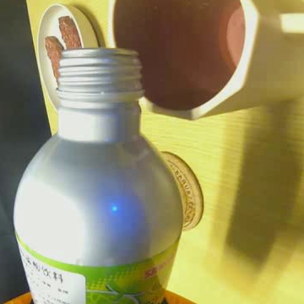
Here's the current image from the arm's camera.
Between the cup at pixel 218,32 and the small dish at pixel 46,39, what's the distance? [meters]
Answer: Best guess: 0.344 meters.
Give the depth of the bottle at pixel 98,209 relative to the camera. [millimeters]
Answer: Roughly 74 millimeters from the viewpoint.
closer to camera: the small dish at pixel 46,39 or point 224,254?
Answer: Pretty sure it's point 224,254.
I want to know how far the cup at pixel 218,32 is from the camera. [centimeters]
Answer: Looks like 15.6 centimeters.
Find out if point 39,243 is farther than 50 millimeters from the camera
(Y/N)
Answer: Y
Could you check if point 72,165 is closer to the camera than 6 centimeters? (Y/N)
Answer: N
